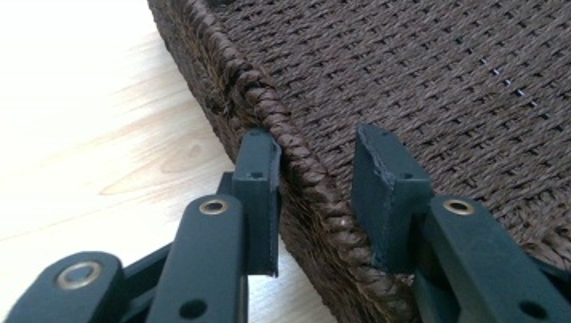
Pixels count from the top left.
Input: which is nearer, the basket near <453, 72> or the spot at <58, 43>
Output: basket near <453, 72>
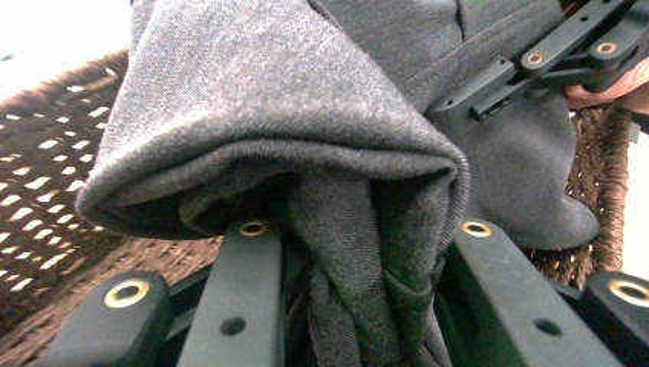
Input: which is nearer, the spot at <136, 341> or the spot at <531, 233>
Output: spot at <136, 341>
